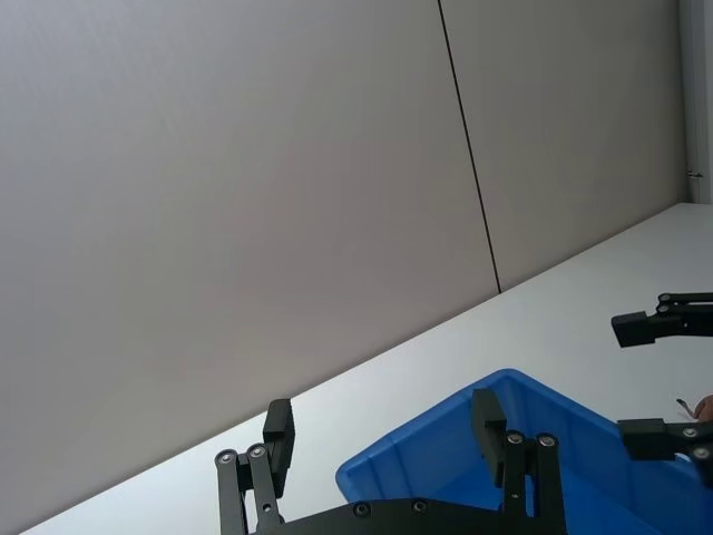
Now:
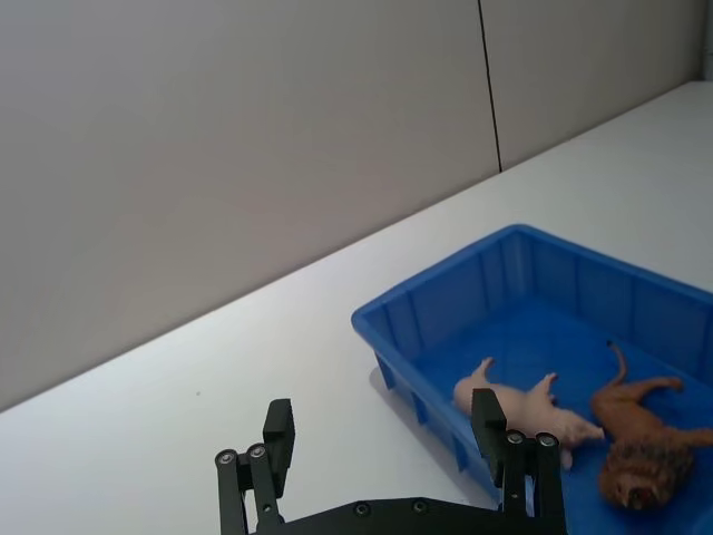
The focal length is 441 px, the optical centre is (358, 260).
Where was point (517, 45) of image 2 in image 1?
[508, 175]
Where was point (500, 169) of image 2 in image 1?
[499, 290]
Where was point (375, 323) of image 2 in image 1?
[361, 480]
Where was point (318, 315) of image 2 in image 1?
[309, 453]
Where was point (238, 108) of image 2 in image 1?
[241, 242]
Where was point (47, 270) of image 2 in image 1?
[41, 401]
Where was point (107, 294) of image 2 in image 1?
[98, 424]
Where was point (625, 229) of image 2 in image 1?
[625, 365]
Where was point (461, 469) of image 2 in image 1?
out of view
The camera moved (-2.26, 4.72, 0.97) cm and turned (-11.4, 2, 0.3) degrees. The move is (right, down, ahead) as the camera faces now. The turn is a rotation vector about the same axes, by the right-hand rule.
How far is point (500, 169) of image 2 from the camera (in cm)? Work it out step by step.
Same point in image 1: (499, 290)
Lens distortion: small
With the camera's turn undone = (499, 290) rotated by (11.4, -2, -0.3) degrees = (483, 201)
Shift in y = 201 - 169 = 32 px
Pixels from centre = 201 - 260 = -59 px
Depth = (focal length * move down - pixels from centre * move ahead) / shift = (441 * 4.72 - (-59) * 0.97) / 32 = (2081.52 - (-57.23)) / 32 = 2138.75 / 32 = 66.8 cm
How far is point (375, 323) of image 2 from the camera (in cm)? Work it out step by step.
Same point in image 1: (361, 480)
Lens distortion: small
With the camera's turn undone = (361, 480) rotated by (11.4, -2, -0.3) degrees = (347, 379)
Shift in y = 379 - 323 = 56 px
Pixels from centre = 379 - 260 = 119 px
Depth = (focal length * move down - pixels from centre * move ahead) / shift = (441 * 4.72 - 119 * 0.97) / 56 = (2081.52 - 115.43) / 56 = 1966.09 / 56 = 35.1 cm
